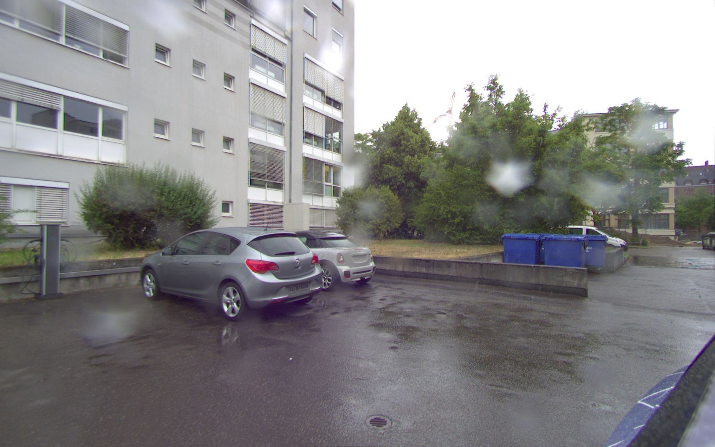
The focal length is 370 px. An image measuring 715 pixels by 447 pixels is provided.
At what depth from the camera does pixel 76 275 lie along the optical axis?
8.15 metres

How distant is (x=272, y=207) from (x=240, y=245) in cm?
1619

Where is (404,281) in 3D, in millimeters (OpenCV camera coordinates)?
(1366, 1573, 9665)

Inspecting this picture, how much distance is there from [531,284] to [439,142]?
1366 centimetres

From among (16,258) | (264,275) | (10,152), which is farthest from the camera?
(10,152)

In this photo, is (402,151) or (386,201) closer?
(386,201)

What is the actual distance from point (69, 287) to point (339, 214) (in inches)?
585

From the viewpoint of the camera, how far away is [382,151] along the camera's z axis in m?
36.0

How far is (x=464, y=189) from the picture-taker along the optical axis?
17567 millimetres

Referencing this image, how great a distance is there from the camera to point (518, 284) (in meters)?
8.44

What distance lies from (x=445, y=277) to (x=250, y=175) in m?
17.0

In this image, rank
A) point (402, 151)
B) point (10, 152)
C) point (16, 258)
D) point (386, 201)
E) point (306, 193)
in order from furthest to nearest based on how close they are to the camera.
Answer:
point (402, 151) → point (306, 193) → point (386, 201) → point (10, 152) → point (16, 258)

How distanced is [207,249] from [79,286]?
153 inches

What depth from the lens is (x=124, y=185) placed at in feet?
33.7

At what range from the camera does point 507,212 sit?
55.0 feet

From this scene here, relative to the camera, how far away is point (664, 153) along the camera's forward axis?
36.7m

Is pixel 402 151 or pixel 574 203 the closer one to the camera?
pixel 574 203

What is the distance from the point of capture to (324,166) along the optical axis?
24.9 metres

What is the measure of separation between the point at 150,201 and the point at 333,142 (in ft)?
55.5

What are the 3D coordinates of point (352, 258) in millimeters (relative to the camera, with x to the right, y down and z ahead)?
(-8, 913, 8918)

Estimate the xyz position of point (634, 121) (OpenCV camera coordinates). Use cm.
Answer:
(2914, -976, 3822)

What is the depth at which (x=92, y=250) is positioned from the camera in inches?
417
